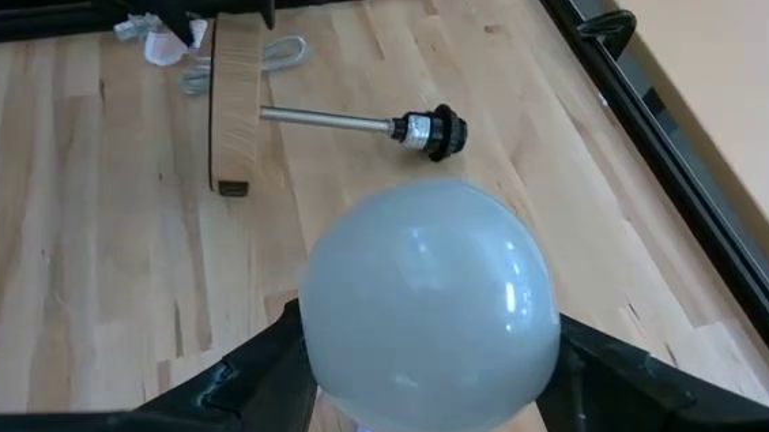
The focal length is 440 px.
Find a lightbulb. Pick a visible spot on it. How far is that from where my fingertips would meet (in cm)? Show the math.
Where the fingertips would meet: pixel (424, 321), depth ≈ 10.9 cm
Lightbulb: pixel (419, 310), depth ≈ 8.3 cm
Forward = object depth − fingertip depth = 8.3 − 10.9 = -2.6 cm
Right of the fingertips ≈ -0.3 cm
Down from the fingertips ≈ -0.7 cm
Total distance = √(forward² + right² + down²) = √((-2.6)² + (-0.3)² + (-0.7)²) = 2.7 cm
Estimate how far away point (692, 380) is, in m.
0.066
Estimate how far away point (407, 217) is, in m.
0.088
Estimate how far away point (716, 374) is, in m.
0.359
